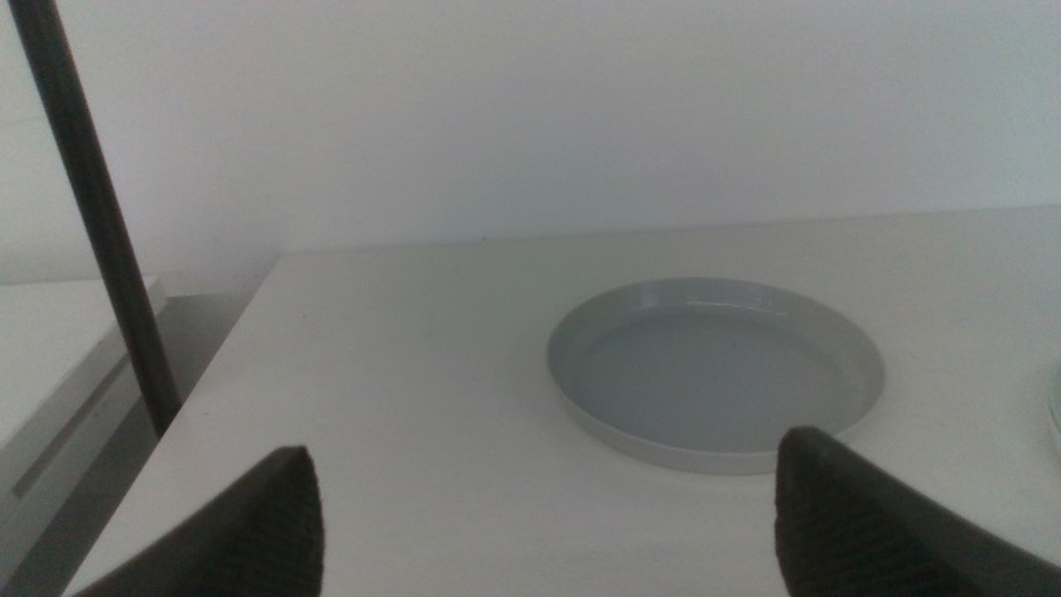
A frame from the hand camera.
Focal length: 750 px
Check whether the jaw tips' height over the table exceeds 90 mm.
yes
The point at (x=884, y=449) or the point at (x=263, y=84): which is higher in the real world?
It's the point at (x=263, y=84).
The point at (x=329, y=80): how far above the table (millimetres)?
Its height is 143 mm.
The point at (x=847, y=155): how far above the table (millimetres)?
It's 60 mm up.
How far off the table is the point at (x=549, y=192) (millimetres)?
Its height is 42 mm.
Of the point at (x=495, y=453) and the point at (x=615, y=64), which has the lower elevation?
The point at (x=495, y=453) is lower.
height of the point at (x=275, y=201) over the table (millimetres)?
Its height is 48 mm.
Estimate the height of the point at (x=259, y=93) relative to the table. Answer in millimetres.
Its height is 137 mm.
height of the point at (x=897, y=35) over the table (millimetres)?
It's 152 mm up.
